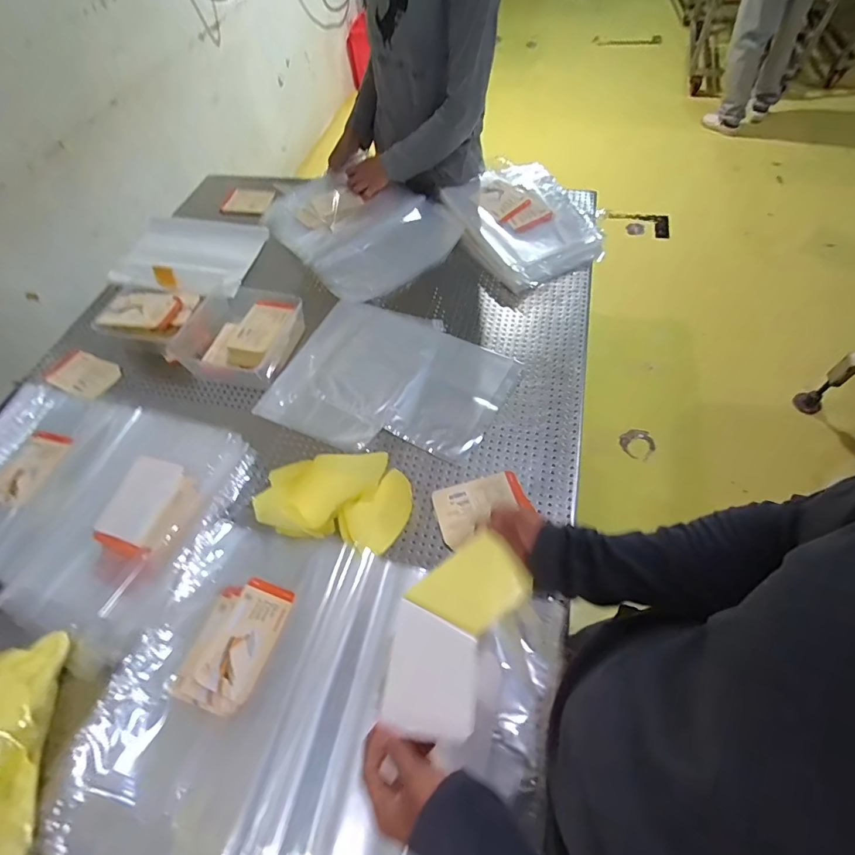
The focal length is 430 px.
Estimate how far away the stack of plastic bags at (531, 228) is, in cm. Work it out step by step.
Endpoints: (480, 265), (593, 214)
True size ≈ 27.5 cm
Apparent size = sqrt((593 - 480)^2 + (265 - 214)^2) = 124 px
Distance = focal length * true size / apparent size = 430 * 27.5 / 124 = 95.4 cm
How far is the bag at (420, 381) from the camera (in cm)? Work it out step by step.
Endpoints: (325, 319), (504, 403)
True size ≈ 35.5 cm
Apparent size = sqrt((504 - 325)^2 + (403 - 319)^2) = 198 px
Distance = focal length * true size / apparent size = 430 * 35.5 / 198 = 77.1 cm
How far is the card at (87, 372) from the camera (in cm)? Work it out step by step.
Endpoints: (45, 379), (121, 372)
True size ≈ 15.0 cm
Apparent size = sqrt((121 - 45)^2 + (379 - 372)^2) = 76 px
Distance = focal length * true size / apparent size = 430 * 15.0 / 76 = 84.9 cm
